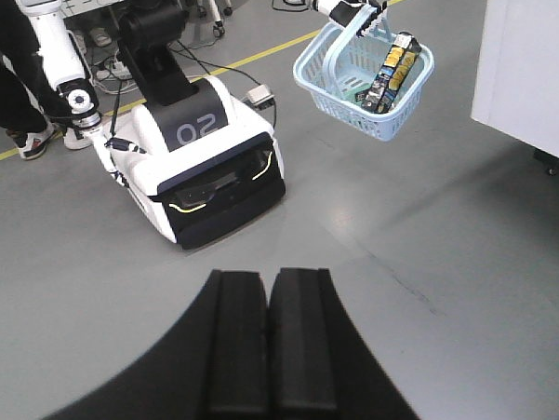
[request] The carton located at [397, 64] and point [232, 21]: distance (centimetres)? Number only.
[reply] 213.0
[request] the camera and the basket located at [369, 121] more than 140 cm apart? Reply YES or NO.
[reply] NO.
[request] Please tell me the depth of the carton located at [397, 64] as seen from the camera. Use centimetres. Number only.
[reply] 103.8
